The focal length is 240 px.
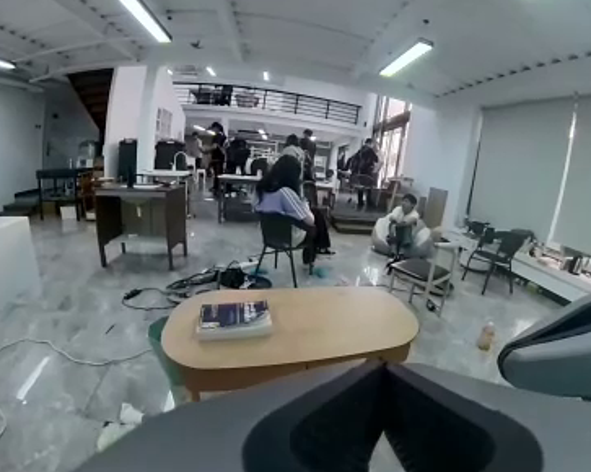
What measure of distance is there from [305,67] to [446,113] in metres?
2.785

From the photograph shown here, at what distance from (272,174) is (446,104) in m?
4.099

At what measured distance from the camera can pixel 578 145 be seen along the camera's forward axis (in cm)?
153.0

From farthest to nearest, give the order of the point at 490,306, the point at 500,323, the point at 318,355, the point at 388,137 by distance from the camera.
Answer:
1. the point at 388,137
2. the point at 490,306
3. the point at 500,323
4. the point at 318,355

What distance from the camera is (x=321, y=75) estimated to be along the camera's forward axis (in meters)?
3.986

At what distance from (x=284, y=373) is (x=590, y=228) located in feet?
10.983

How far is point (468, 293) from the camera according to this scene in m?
2.072

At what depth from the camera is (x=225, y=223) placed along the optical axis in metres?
4.276

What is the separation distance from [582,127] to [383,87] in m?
3.407

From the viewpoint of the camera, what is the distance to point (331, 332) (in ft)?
2.917

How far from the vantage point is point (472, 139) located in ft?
10.728

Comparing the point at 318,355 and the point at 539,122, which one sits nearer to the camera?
the point at 318,355

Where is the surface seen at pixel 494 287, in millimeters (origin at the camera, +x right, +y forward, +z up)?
(2240, 2175, -614)

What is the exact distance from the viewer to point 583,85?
4.121 ft

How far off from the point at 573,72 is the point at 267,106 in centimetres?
564.8

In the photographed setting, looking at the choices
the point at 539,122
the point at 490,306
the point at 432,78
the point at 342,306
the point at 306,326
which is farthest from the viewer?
the point at 432,78

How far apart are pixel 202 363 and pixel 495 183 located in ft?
13.720

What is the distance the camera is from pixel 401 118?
4827mm

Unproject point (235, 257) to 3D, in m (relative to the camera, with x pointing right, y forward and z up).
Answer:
(-0.669, 2.830, -0.239)

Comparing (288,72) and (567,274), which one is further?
(288,72)

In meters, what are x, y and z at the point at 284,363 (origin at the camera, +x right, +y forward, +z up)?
(-0.052, 0.742, -0.397)

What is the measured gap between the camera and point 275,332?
0.887 m

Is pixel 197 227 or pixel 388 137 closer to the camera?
pixel 197 227
